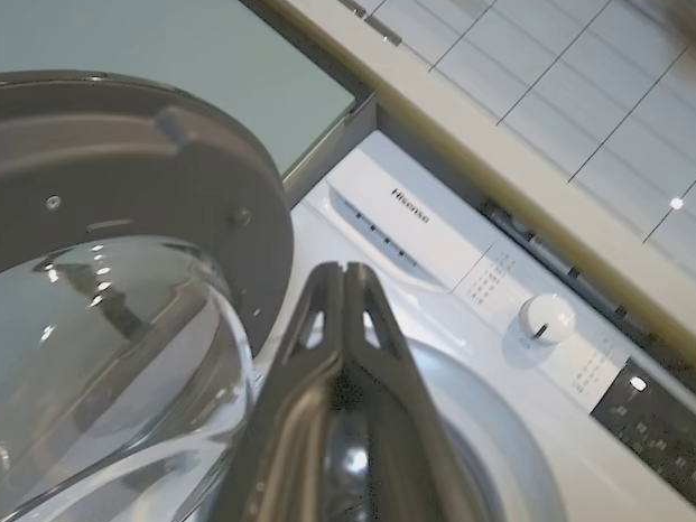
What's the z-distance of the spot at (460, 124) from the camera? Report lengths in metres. The spot at (460, 124) sits about 0.563 metres away.
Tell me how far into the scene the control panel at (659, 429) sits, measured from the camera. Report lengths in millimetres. Approximately 555 millimetres.
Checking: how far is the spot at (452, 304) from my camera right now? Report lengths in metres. Its depth is about 0.585 metres.
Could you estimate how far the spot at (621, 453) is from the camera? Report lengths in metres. 0.555 metres or so.
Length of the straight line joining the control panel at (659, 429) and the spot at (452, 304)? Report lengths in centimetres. Somewhere around 23.4 centimetres.
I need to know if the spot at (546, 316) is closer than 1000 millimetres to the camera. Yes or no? Yes
